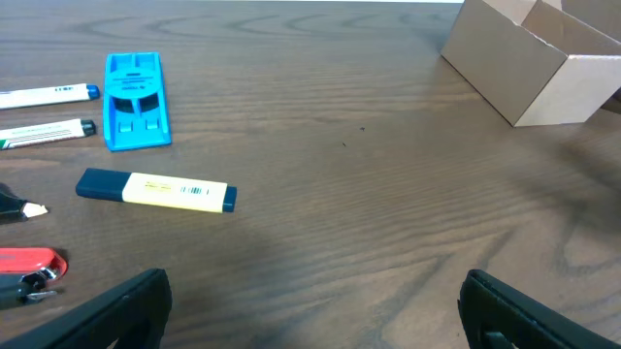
Question: Along the line the hand is pointing, how far ahead of the fingertips does the white marker at [17, 98] lie in centimeters? Digits only.
Answer: 22.0

Question: L/R offset to the white marker at [17, 98] from the tips in centimeters? Digits only. Positive means right.
Answer: -27.4

Question: Are my finger tips less than 30 cm off from the highlighter at [104, 184]? Yes or no?
Answer: Yes

Question: In the gripper's own coordinates, how far up or down is the white marker at [17, 98] from its approach axis in centimeters? Digits only. Positive means up.
Answer: 0.9

